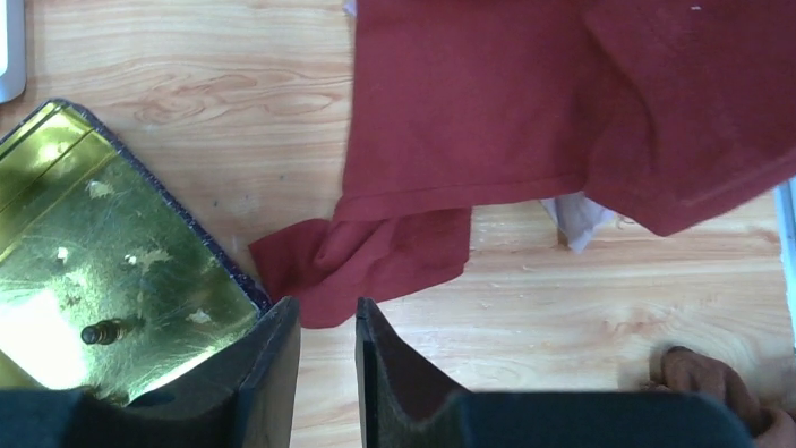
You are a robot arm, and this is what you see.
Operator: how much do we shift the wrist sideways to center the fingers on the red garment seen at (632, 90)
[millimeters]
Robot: 116 right
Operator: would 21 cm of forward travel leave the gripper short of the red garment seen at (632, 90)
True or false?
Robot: false
